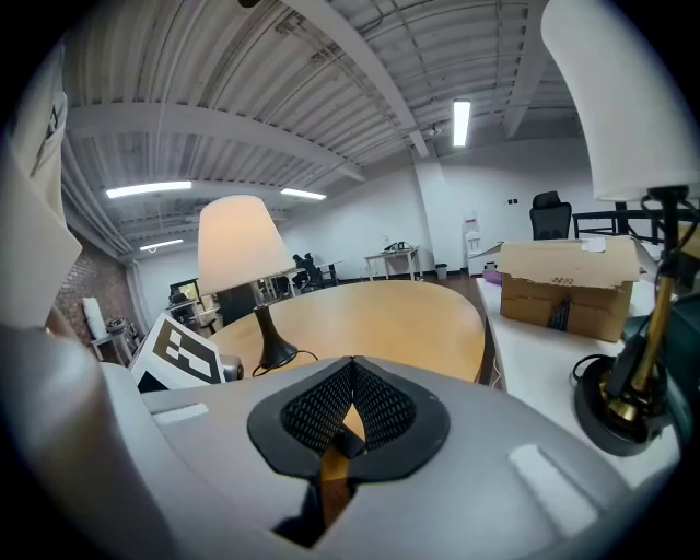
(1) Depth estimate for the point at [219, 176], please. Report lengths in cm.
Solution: 245.0 centimetres.
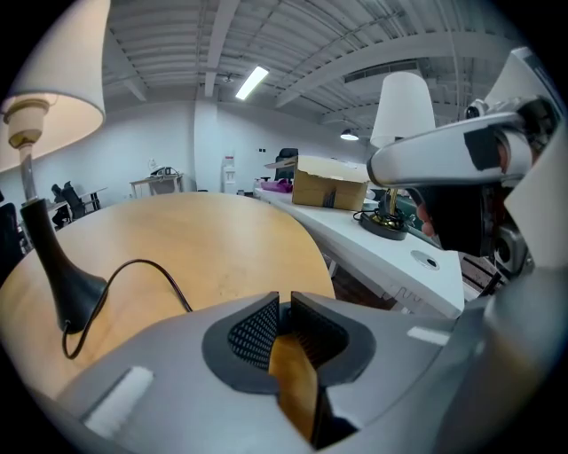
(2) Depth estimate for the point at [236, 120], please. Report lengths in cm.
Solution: 295.9 centimetres.
